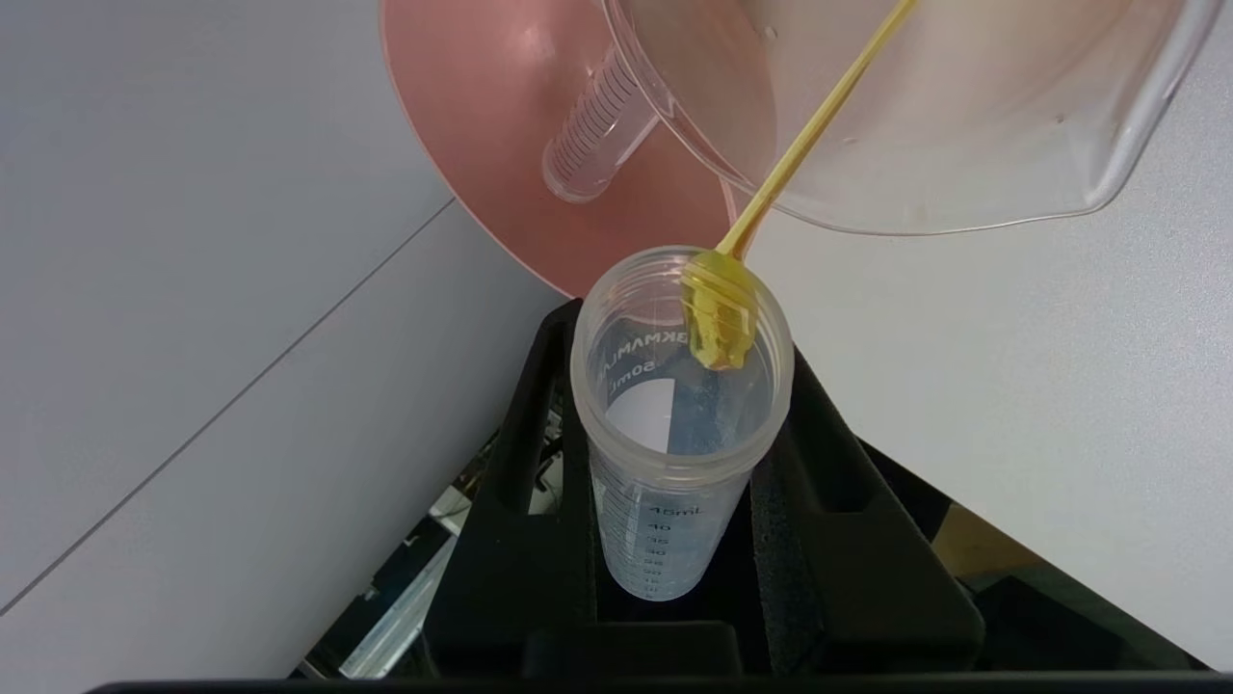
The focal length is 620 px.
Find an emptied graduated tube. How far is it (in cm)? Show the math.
Pixel: (610, 121)
Edge pixels: (571, 112), (632, 152)
Span in pixels = √((632 − 571)² + (152 − 112)²) = 73 px
True span ≈ 2.7 cm
Distance = focal length × true span ÷ span in pixels = 620 × 2.7 ÷ 73 = 22.9 cm
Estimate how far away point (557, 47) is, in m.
0.243
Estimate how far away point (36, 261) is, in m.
0.227
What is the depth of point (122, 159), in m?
0.231
